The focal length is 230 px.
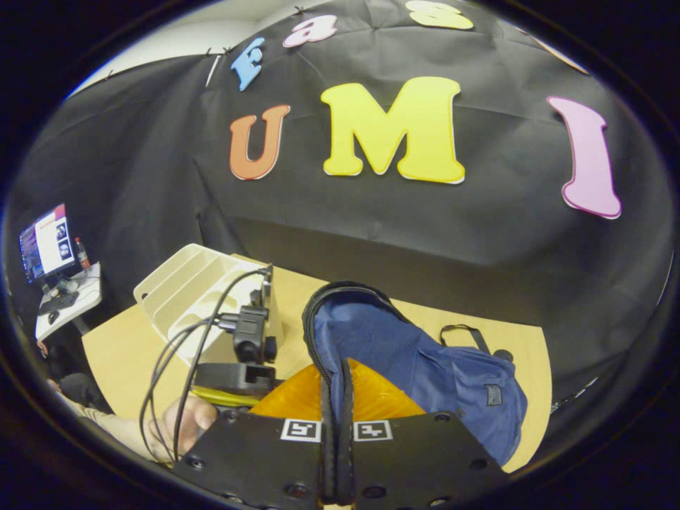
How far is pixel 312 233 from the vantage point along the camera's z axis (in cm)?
69.7

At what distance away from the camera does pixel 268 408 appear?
0.075m

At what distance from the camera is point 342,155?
56.2 centimetres

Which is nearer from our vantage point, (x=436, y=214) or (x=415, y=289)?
(x=436, y=214)

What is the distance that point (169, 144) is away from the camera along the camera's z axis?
30.51 inches

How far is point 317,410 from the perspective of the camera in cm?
7.8

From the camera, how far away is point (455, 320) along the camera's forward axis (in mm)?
511

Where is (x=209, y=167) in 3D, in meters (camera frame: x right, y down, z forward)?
(-0.639, -0.492, 0.903)

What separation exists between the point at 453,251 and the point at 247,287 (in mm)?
456

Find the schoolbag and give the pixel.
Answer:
(423, 367)

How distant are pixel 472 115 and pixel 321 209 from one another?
0.509 meters

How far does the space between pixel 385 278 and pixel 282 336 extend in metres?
0.323

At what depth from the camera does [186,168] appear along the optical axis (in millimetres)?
893

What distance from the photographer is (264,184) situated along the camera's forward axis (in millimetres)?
744

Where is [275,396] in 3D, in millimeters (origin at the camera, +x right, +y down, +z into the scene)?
(-32, 78, 87)

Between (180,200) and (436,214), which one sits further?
(180,200)

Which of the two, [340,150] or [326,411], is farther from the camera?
[340,150]

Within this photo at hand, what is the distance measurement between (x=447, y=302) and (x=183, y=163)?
132.3cm
